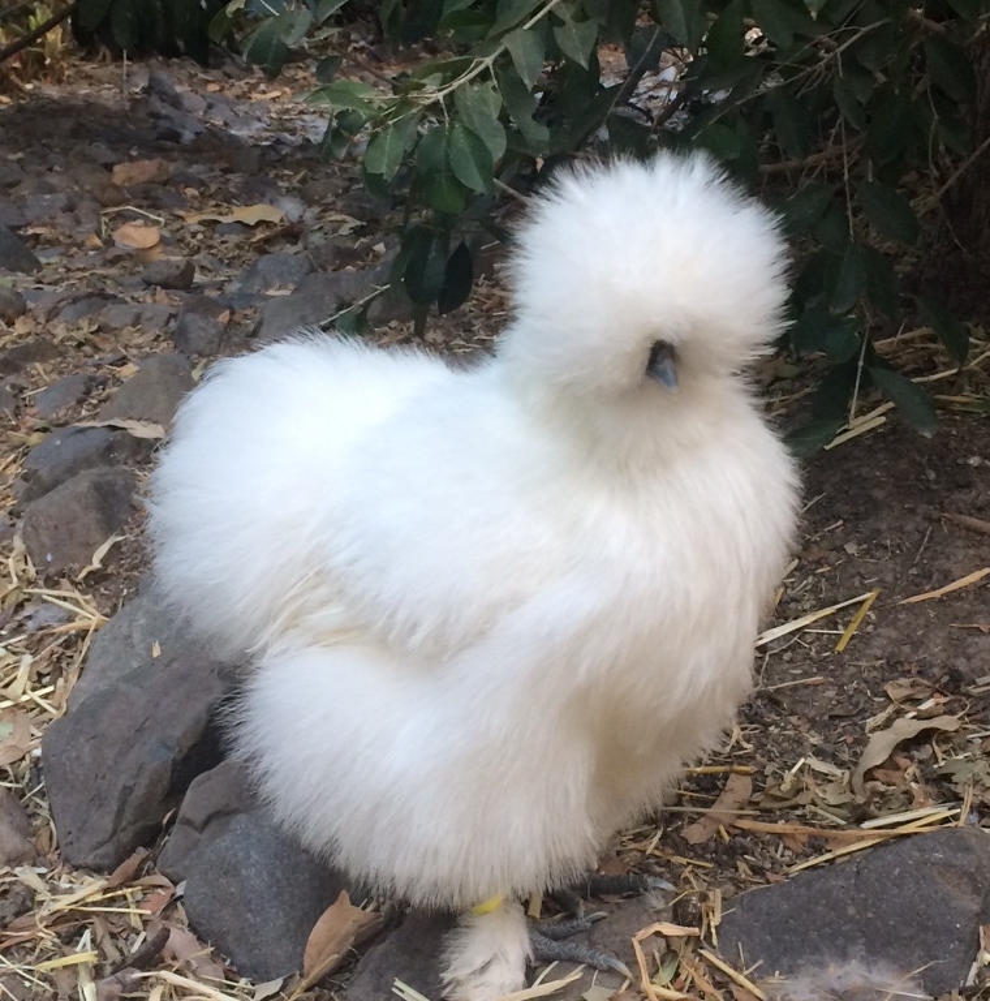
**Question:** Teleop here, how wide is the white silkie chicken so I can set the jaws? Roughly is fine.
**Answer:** about 25cm

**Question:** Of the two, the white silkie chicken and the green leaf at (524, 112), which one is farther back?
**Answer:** the green leaf

